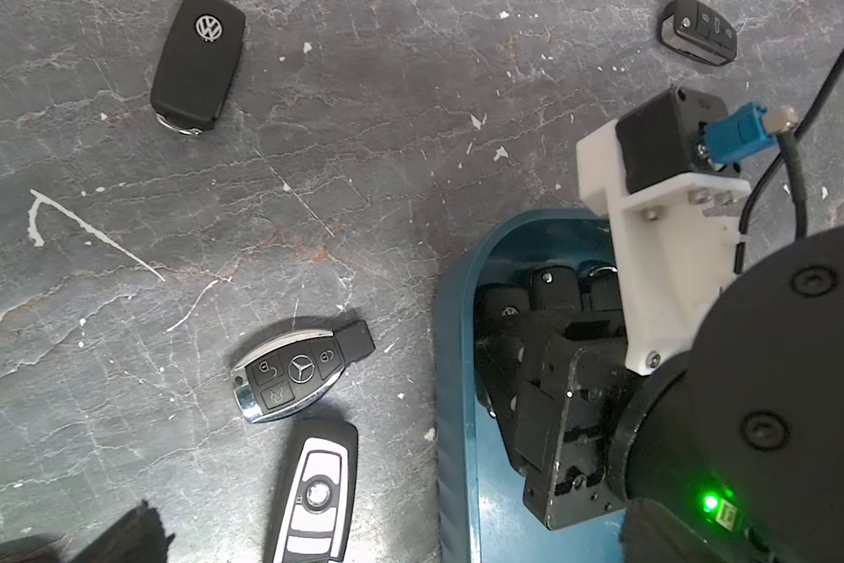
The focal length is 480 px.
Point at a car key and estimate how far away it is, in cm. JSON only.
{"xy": [292, 367], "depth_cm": 23.7}
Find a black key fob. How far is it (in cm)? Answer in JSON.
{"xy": [198, 63], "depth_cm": 23.8}
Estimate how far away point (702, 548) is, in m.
0.08
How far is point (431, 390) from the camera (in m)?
0.28
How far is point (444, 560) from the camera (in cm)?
25.0
